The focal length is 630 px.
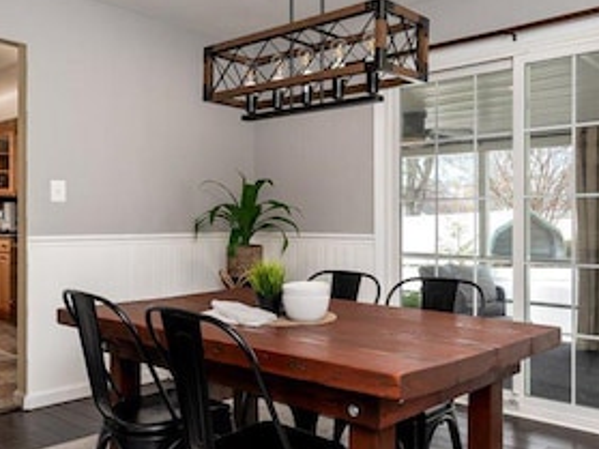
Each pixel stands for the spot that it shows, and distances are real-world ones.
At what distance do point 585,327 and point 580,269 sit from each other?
321mm

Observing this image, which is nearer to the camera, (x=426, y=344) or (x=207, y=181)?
(x=426, y=344)

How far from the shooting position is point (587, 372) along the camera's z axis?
11.5 ft

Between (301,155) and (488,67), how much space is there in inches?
63.3

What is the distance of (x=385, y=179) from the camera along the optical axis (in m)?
4.36

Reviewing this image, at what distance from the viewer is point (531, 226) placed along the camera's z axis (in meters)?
3.69

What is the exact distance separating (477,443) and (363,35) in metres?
1.41

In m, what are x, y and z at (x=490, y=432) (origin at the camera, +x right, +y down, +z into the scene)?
(0.63, 0.69, 2.09)

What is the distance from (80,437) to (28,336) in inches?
33.8

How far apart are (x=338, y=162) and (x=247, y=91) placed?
223cm

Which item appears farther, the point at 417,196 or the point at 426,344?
the point at 417,196

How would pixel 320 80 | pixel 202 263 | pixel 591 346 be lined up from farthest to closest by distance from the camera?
pixel 202 263 > pixel 591 346 > pixel 320 80

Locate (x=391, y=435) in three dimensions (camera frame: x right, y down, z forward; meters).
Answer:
(0.24, 0.55, 1.66)

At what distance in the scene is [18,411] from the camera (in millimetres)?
3844

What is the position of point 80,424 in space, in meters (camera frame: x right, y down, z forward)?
(-1.23, 1.13, 3.60)

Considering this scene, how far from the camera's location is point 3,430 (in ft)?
11.4

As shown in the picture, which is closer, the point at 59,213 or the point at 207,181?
the point at 59,213

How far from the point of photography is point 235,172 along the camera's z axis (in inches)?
206

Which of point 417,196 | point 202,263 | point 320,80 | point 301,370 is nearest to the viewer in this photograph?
point 301,370

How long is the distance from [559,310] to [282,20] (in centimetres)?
279

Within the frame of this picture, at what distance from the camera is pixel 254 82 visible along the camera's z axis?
2.52 metres

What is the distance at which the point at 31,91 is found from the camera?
3920mm

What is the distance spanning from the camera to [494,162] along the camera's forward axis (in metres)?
3.87
